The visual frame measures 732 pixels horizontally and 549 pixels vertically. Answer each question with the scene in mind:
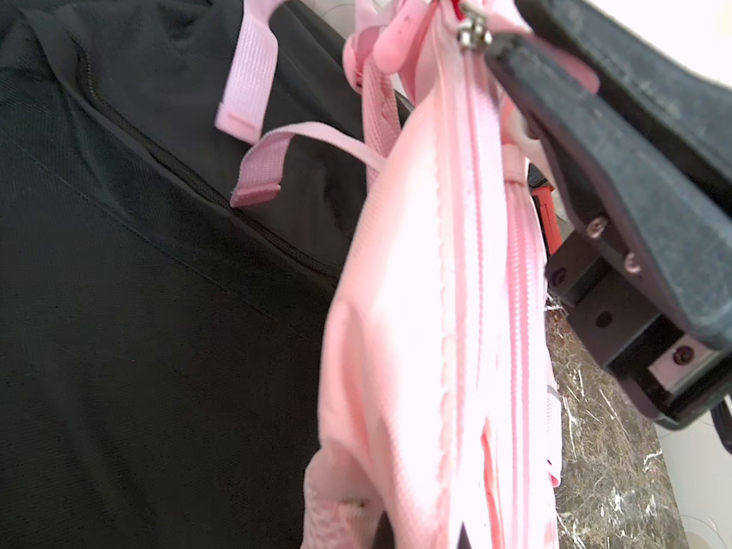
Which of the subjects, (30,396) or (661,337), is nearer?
(661,337)

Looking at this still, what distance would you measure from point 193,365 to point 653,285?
0.19 meters

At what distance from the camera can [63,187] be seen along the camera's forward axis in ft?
0.63

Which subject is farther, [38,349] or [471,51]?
[38,349]

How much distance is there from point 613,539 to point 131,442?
0.52m

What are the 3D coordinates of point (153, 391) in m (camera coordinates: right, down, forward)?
(-0.088, 0.047, 0.183)

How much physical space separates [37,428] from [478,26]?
184mm

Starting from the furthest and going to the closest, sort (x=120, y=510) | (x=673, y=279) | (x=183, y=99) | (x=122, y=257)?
1. (x=183, y=99)
2. (x=122, y=257)
3. (x=120, y=510)
4. (x=673, y=279)

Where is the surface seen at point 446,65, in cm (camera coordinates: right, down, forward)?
(1.9, -4.3, 9.1)

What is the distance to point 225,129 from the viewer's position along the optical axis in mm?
251

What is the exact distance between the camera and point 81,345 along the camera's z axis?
175mm

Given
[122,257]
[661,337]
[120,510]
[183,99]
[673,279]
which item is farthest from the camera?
[183,99]

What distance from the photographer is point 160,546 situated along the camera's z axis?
0.16 metres

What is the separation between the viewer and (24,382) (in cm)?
15.8

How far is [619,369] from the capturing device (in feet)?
0.35

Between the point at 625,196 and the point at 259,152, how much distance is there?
0.664ft

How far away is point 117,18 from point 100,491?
0.705 feet

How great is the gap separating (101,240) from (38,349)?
0.165 ft

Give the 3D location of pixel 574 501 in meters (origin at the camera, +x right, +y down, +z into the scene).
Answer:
(0.236, 0.240, 0.416)

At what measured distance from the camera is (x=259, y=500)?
18.8 centimetres

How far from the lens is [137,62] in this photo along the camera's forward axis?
0.773ft

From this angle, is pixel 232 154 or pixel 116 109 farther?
pixel 232 154

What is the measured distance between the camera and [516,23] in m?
0.09
